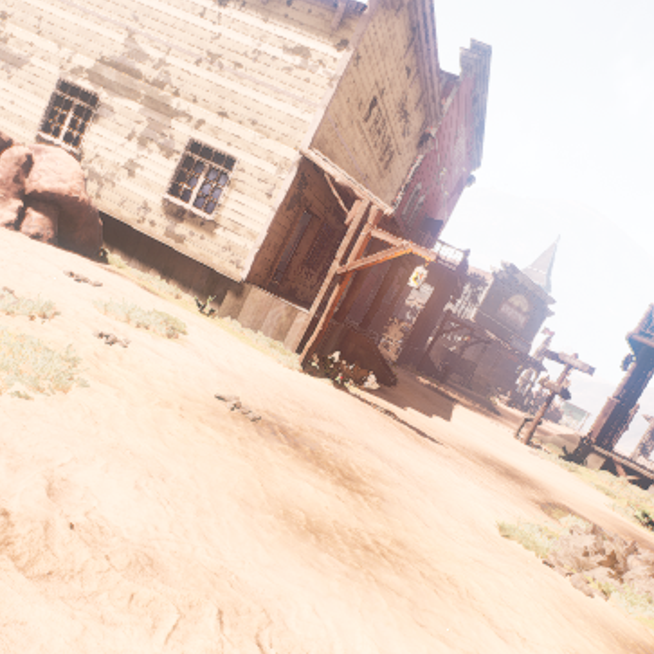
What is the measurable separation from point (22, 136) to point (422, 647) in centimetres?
1550

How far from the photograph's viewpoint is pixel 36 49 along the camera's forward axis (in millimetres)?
14566

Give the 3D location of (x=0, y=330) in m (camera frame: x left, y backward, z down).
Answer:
(2.90, -4.96, 0.04)

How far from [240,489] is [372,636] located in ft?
5.17

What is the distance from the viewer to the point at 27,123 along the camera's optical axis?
1454 centimetres

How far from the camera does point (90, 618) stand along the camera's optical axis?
2.20 metres

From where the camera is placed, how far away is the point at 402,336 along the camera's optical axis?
80.4 ft

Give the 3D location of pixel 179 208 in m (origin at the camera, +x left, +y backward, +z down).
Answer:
(3.46, -13.41, -2.71)

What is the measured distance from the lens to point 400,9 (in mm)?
13923

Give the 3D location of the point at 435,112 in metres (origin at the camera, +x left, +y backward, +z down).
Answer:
(-3.66, -20.80, -7.31)

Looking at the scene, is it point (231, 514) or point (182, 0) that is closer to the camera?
point (231, 514)

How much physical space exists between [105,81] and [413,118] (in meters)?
9.80

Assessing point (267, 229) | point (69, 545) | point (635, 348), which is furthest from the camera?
point (635, 348)

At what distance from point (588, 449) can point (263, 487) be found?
18097 mm

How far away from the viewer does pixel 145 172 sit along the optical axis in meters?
13.7

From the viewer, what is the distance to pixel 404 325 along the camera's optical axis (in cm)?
2451

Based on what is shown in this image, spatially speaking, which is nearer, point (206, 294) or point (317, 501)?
point (317, 501)

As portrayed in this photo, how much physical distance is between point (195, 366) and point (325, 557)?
4.10 metres

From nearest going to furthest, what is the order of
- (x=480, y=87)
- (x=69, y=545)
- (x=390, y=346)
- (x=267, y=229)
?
(x=69, y=545) → (x=267, y=229) → (x=390, y=346) → (x=480, y=87)

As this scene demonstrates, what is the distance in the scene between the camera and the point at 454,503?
713 cm

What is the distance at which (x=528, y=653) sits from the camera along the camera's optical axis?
392 cm

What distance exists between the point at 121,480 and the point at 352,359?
511 inches

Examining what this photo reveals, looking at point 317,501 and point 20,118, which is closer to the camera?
point 317,501
